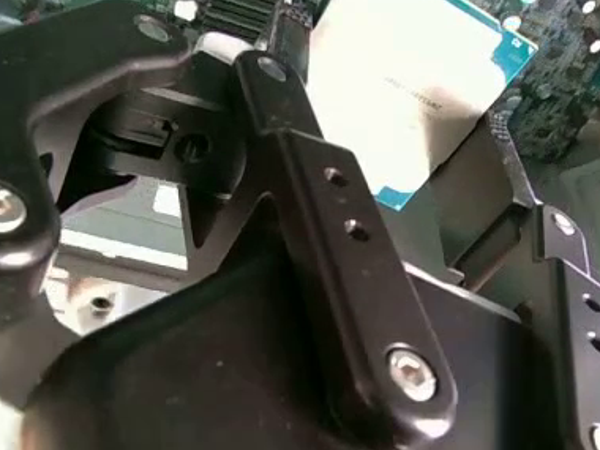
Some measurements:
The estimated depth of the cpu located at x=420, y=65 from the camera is 131 mm.
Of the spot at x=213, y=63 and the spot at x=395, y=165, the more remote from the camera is the spot at x=395, y=165.
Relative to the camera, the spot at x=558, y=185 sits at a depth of 311 mm.
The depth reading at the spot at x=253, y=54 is 105 mm.
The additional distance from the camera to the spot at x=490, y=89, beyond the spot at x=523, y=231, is 23 mm.
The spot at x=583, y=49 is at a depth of 320 mm.
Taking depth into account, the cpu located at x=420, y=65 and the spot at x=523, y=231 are 41 mm apart.
